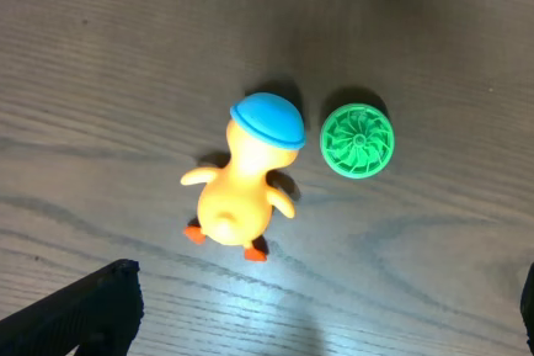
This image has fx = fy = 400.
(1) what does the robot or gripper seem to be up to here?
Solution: it looks like the open gripper is hovering over a table, maybe about to pick up one of the small items.
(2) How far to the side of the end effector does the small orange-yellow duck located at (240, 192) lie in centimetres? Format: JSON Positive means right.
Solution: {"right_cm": -5.5}
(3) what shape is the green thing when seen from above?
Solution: it's round, like a little disc with ridges fanning out from the middle.
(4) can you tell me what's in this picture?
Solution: a toy duck with a blue cap and a small green piece are sitting on a wood-grain tabletop, with black gripper tips at the edges.
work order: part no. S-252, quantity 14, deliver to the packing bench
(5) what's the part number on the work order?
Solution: it's S-252
